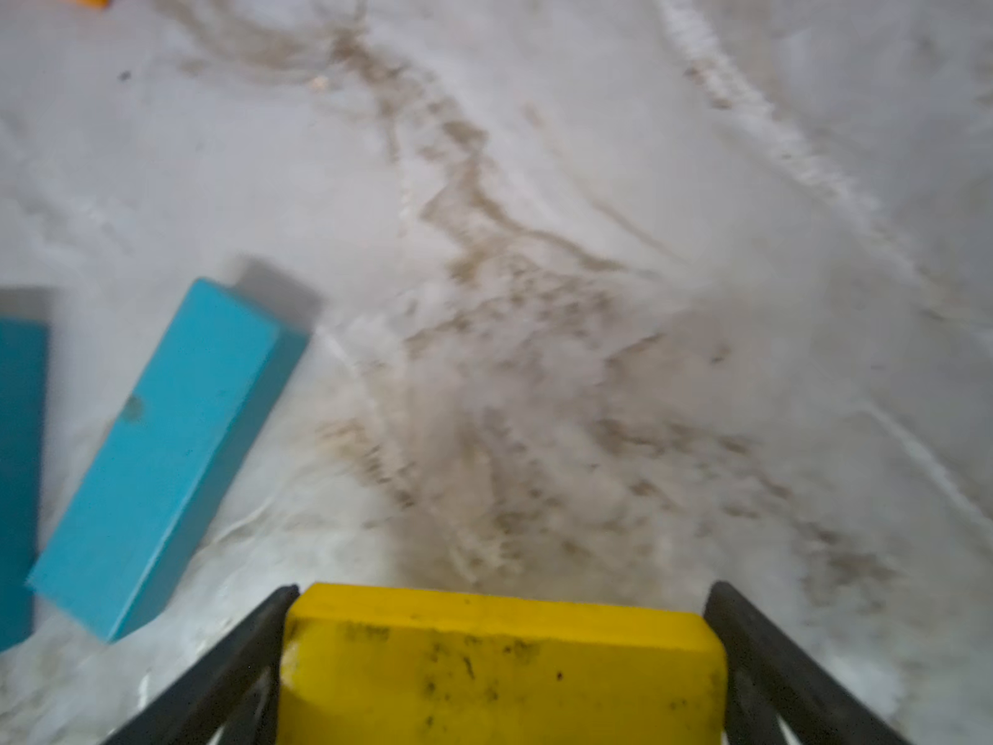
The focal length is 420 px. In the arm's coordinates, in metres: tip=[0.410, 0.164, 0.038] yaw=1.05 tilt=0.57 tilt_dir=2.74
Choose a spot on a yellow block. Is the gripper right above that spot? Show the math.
Yellow block: at (403, 665)
Spot straight below the gripper: (507, 607)
Gap right in the picture ≈ -0.017 m
Gap up in the picture ≈ -0.001 m
Picture right, in the arm's axes = (cos(yaw), sin(yaw)) = (cos(1.05), sin(1.05)) = (0.498, 0.867)
Picture up, in the arm's axes = (-sin(yaw), cos(yaw)) = (-0.867, 0.498)
Move = gap right × picture right + gap up × picture up = -0.017 × (0.498, 0.867) + (-0.001) × (-0.867, 0.498) = (-0.008, -0.015) m
Target = tip + move = (0.410, 0.164) + (-0.008, -0.015) = (0.402, 0.149) m
Length of the move = √((-0.008)² + (-0.015)²) = 0.017 m
Lined up (within 0.02 m)? 0.017 < 0.02, so yes
